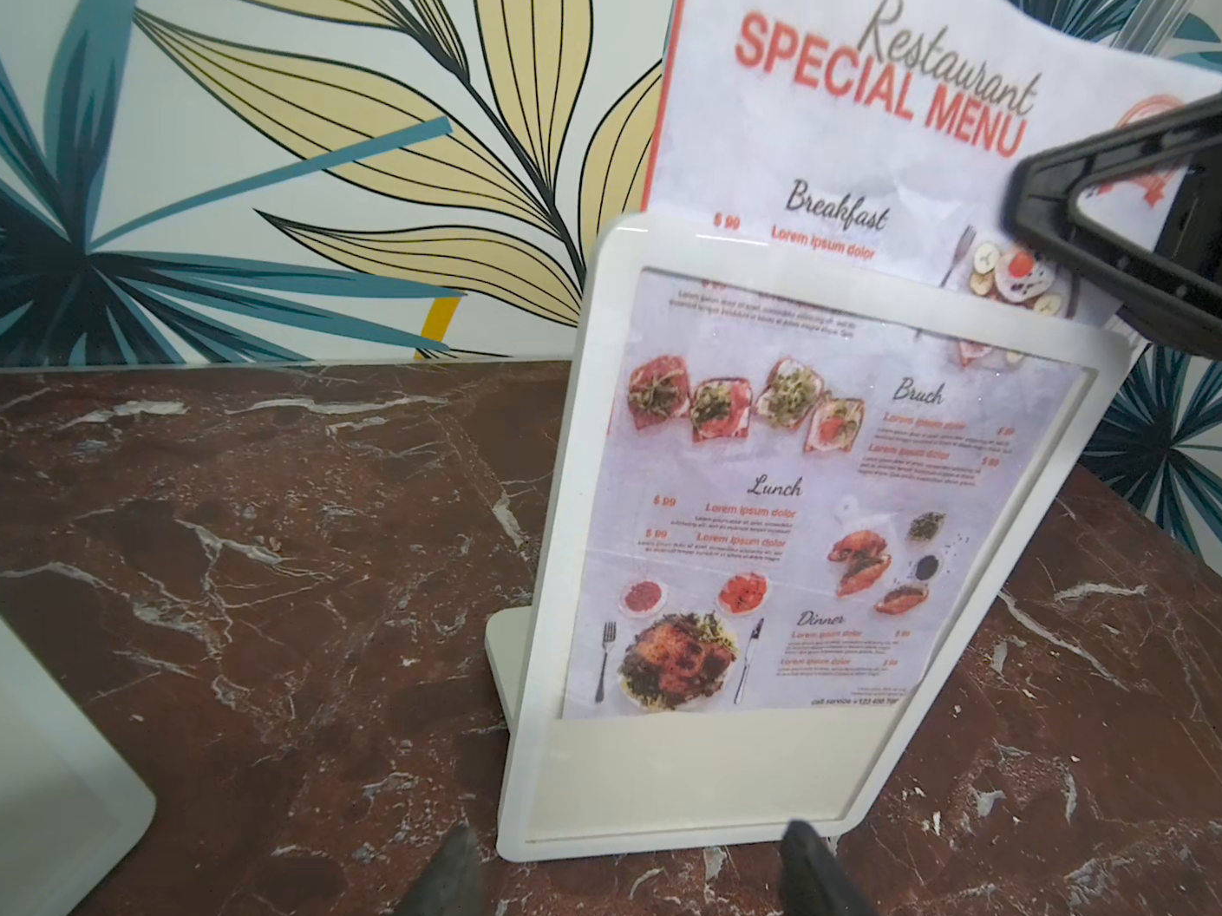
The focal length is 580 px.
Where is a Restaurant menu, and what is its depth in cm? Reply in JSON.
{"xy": [817, 461], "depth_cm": 16.9}
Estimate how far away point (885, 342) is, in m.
0.155
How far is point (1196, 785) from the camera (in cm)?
36.3
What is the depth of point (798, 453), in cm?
16.7
